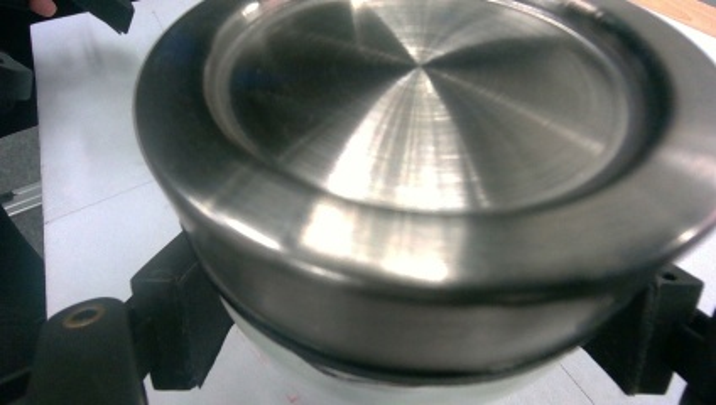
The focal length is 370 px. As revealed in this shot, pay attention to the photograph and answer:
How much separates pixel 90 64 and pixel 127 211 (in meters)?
0.171

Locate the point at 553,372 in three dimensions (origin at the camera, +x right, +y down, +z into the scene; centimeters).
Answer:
(8.4, 7.3, 15.6)

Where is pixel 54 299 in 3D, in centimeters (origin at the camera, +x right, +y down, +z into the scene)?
(-15.3, 5.0, 18.5)

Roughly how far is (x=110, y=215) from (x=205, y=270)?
18.3cm

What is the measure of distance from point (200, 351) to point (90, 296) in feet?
0.510

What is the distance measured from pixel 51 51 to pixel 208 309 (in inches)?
14.47

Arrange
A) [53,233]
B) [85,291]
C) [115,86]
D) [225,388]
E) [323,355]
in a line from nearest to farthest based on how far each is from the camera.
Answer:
[323,355], [225,388], [85,291], [53,233], [115,86]

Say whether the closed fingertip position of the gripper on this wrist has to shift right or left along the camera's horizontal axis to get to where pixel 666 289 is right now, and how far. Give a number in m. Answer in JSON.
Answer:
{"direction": "right", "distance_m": 0.046}

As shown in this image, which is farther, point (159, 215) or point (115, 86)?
point (115, 86)

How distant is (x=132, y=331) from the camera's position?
0.061 metres

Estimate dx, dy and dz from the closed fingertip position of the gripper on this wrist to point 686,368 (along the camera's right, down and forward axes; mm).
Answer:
(50, 23, -47)

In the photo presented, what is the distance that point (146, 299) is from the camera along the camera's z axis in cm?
6.5

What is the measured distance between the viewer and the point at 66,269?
0.195 m

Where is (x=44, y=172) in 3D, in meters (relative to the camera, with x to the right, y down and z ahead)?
(-0.202, -0.019, 0.235)

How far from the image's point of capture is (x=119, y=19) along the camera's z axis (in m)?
0.260

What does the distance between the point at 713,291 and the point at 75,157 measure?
371 millimetres

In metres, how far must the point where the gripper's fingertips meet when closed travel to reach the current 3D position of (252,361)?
0.100

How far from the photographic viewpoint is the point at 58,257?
19.9 centimetres

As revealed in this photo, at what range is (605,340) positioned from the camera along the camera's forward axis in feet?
0.253

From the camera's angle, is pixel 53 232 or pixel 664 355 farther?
pixel 53 232

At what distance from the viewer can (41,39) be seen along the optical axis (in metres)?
0.326

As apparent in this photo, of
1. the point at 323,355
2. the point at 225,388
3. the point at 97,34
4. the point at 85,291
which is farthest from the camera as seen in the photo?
the point at 97,34

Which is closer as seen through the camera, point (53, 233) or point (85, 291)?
point (85, 291)

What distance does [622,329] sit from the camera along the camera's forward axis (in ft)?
0.238

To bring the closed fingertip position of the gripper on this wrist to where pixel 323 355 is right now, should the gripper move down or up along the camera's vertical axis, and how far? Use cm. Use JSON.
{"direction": "down", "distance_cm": 2.0}

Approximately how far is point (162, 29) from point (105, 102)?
0.101 m

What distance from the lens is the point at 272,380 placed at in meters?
0.160
